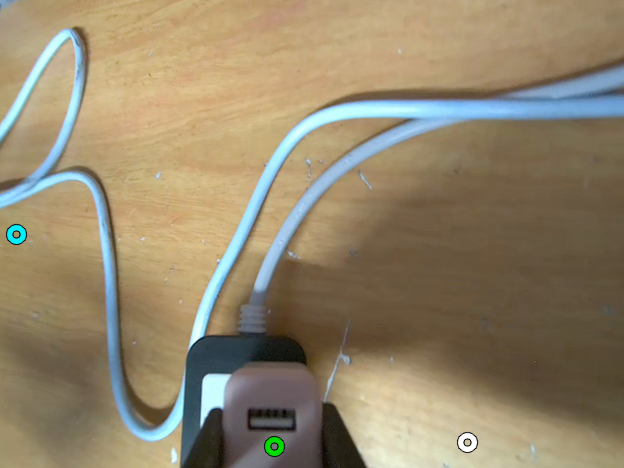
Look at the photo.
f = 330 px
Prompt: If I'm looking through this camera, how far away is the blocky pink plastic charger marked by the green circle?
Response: That's 8.0 cm.

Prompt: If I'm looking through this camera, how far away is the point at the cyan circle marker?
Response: It's 25.6 cm away.

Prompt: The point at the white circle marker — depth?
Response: 13.6 cm.

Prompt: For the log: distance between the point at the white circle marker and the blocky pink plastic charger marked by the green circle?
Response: 9.2 cm or so.

